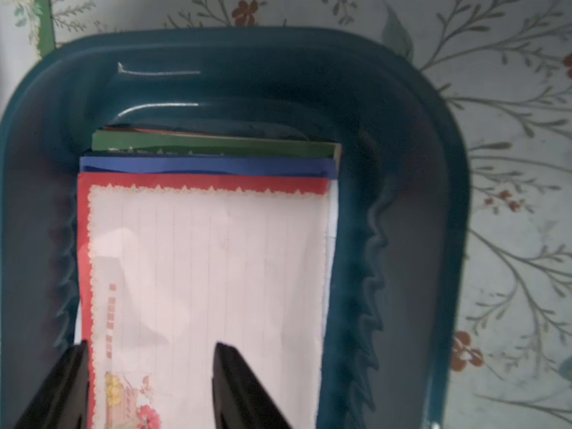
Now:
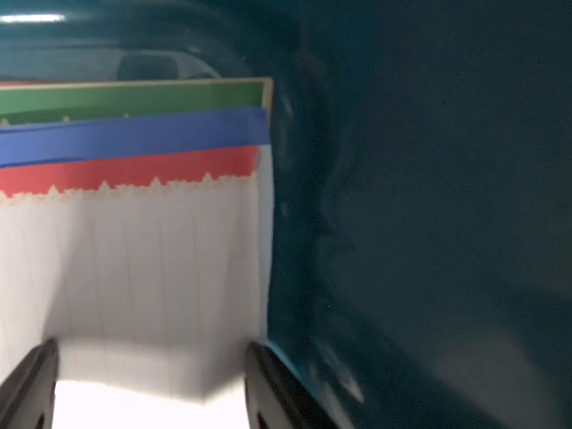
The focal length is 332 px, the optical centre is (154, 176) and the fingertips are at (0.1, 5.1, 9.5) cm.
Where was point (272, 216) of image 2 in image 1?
[336, 219]
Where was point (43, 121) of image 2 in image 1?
[210, 153]
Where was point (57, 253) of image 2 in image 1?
[208, 222]
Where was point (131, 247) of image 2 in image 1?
[249, 224]
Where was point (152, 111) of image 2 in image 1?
[267, 159]
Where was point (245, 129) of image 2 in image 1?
[323, 168]
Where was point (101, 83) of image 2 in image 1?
[241, 137]
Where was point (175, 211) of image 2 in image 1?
[277, 207]
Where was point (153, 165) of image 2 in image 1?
[267, 181]
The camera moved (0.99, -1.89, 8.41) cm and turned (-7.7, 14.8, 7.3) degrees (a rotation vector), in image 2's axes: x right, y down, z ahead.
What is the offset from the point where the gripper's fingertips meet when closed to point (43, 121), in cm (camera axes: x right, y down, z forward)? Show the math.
Match in image 1: (210, 153)
Lens distortion: small
With the camera's turn undone = (210, 153) rotated by (7.7, -14.8, -7.3) degrees = (118, 106)
Disparity in x = 118 - 43 = 75 px
Pixels from centre = 118 - 154 = -36 px
Depth = (focal length · move right - pixels from centre · move ahead) / disparity = (332 · 0.99 - (-36) · 8.41) / 75 = (328.68 - (-302.76)) / 75 = 631.44 / 75 = 8.4 cm
Right of the camera = (x - centre x) · depth / focal length = (43 - 154) · 8.4 / 332 = -2.8 cm
Down from the camera = (y - centre y) · depth / focal length = (121 - 176) · 8.4 / 332 = -1.4 cm
From the fingertips = (right, down, depth) - fingertips = (-2.8, -1.4, 8.4) - (0.1, 5.1, 9.5) = (-2.9, -6.5, -1.1) cm
Would closing now pinch that exact spot? no
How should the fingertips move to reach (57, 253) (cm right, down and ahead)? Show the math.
Match in image 1: (208, 222)
Lens distortion: small
With the camera's turn undone = (208, 222) rotated by (7.7, -14.8, -7.3) degrees = (124, 175)
Disparity in y = 175 - 253 = -78 px
Pixels from centre = 175 - 176 = -1 px
Depth = (focal length · move down - pixels from centre · move ahead) / disparity = (332 · (-1.89) - (-1) · 8.41) / (-78) = (-627.48 - (-8.41)) / (-78) = -619.07 / (-78) = 7.9 cm
Right of the camera = (x - centre x) · depth / focal length = (57 - 154) · 7.9 / 332 = -2.3 cm
Down from the camera = (y - centre y) · depth / focal length = (253 - 176) · 7.9 / 332 = 1.8 cm
From the fingertips = (right, down, depth) - fingertips = (-2.3, 1.8, 7.9) - (0.1, 5.1, 9.5) = (-2.4, -3.3, -1.6) cm
Would closing now pinch that exact spot? no
